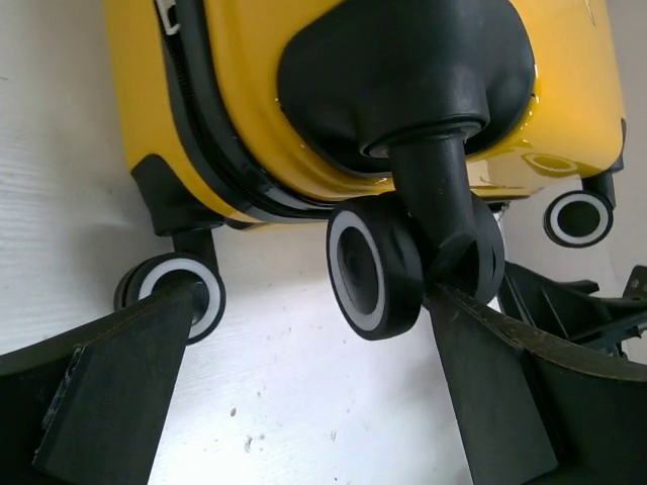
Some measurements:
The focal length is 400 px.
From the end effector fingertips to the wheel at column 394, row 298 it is 33 mm.
